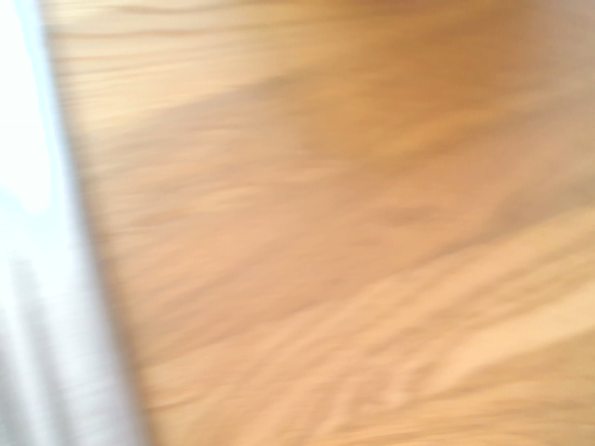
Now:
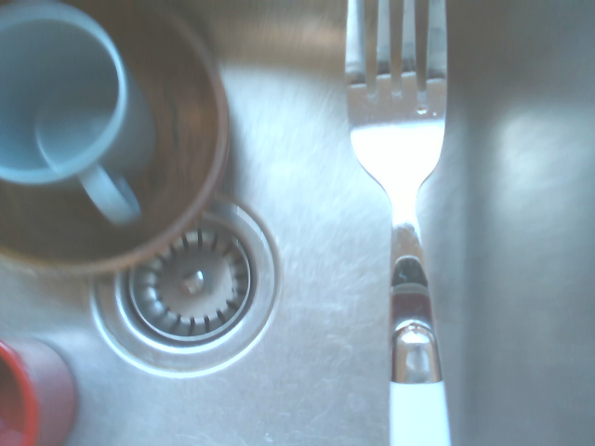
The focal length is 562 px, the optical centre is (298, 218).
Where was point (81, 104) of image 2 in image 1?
out of view
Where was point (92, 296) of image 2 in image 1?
out of view
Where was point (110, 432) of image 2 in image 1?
out of view
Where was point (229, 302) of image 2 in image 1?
out of view
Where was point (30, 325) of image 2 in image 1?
out of view
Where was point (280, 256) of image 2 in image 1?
out of view
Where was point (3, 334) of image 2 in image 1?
out of view
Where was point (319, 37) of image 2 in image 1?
out of view
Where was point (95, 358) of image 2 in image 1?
out of view
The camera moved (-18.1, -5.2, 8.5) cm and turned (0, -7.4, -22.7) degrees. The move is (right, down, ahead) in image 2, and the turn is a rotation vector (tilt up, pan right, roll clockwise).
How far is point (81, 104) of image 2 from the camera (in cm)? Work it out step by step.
In image 1: out of view, so can't triangulate
Estimated depth ≈ 35.0 cm
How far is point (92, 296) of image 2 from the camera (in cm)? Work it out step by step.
In image 1: out of view, so can't triangulate
Estimated depth ≈ 34.8 cm
